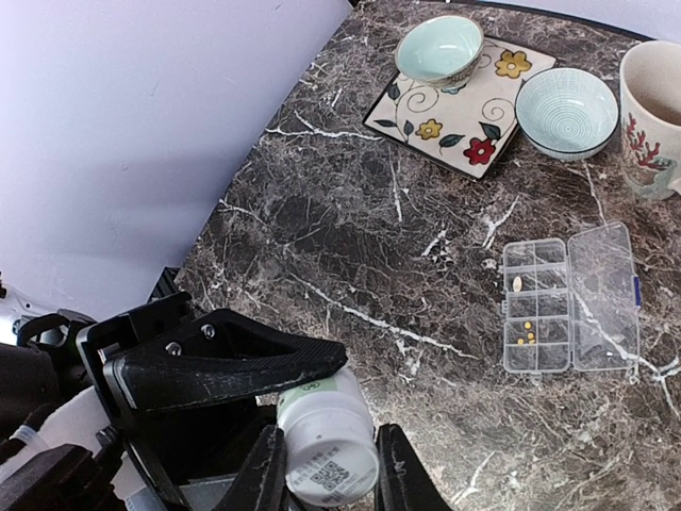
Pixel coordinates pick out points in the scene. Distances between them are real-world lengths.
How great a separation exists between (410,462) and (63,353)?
0.755 feet

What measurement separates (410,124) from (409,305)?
0.780 ft

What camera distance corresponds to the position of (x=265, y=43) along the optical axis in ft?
2.033

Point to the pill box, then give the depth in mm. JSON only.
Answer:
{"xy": [569, 298], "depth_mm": 298}

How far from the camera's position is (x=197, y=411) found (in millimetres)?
140

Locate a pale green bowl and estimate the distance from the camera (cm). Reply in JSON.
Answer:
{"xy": [438, 48], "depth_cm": 41.9}

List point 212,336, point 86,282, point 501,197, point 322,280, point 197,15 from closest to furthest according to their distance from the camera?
point 212,336 < point 501,197 < point 322,280 < point 197,15 < point 86,282

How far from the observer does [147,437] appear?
4.52 inches

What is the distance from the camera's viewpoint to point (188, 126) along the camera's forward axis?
611mm

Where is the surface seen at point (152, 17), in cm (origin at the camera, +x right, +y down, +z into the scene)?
(-29.7, -39.9, 47.0)

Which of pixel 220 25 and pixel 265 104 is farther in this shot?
pixel 265 104

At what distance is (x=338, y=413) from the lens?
91 millimetres

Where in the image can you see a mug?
[651, 106]

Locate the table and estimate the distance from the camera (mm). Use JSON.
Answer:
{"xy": [351, 256], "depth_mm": 462}

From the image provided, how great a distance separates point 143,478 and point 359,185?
16.90 inches

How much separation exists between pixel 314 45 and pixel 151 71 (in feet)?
1.128

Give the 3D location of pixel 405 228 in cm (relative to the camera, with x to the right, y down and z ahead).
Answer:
(9.0, -3.3, 42.8)

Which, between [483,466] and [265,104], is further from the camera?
[265,104]

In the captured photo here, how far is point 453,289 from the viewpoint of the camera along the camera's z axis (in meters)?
0.374

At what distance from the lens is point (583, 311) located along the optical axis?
0.287 meters

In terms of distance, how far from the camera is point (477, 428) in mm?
313

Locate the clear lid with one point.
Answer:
(603,282)
